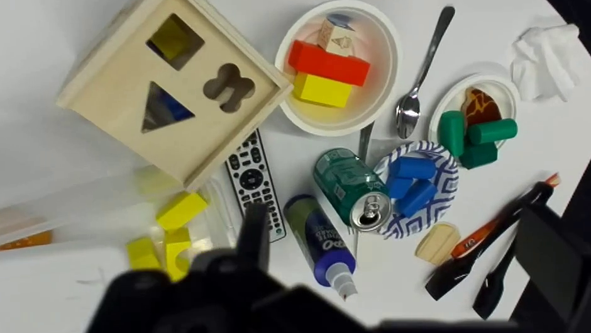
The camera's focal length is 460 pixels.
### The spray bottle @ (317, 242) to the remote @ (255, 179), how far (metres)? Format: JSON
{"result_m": 0.114}

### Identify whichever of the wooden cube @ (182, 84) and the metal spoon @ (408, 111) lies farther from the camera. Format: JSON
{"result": "metal spoon"}

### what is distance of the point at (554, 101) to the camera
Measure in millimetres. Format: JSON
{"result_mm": 698}

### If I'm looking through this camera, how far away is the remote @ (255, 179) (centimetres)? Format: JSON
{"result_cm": 58.0}

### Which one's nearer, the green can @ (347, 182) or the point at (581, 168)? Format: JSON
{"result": "green can @ (347, 182)"}

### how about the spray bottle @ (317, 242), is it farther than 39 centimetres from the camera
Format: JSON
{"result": true}

